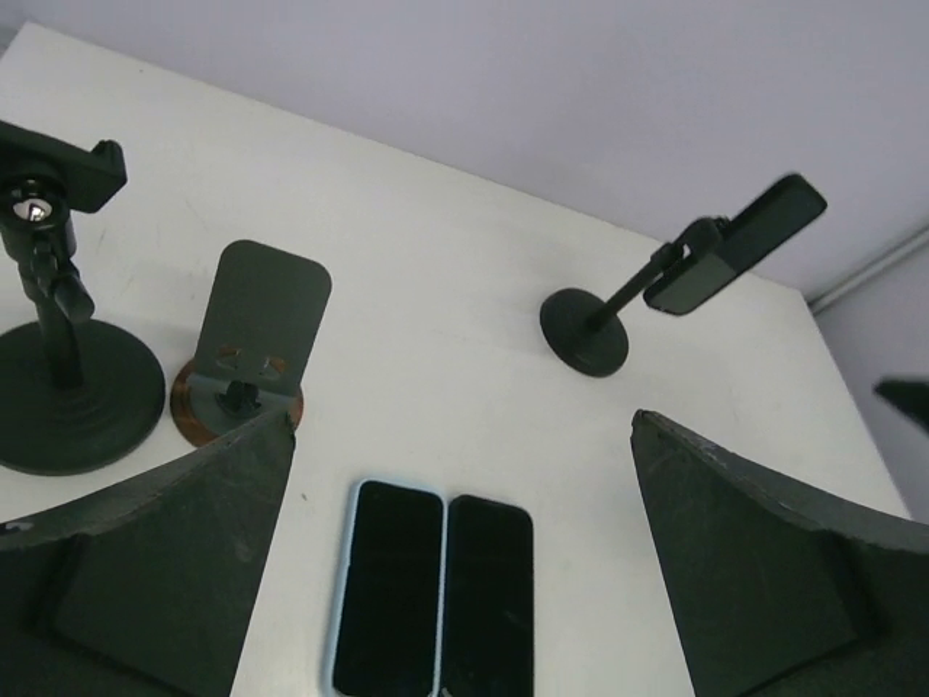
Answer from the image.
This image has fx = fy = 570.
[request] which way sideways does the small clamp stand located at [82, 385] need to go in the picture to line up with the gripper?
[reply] right
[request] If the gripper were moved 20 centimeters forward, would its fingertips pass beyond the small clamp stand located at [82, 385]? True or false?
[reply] true
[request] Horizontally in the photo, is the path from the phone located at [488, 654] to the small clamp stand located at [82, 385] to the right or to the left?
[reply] left
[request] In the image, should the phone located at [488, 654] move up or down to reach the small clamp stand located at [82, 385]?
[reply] up
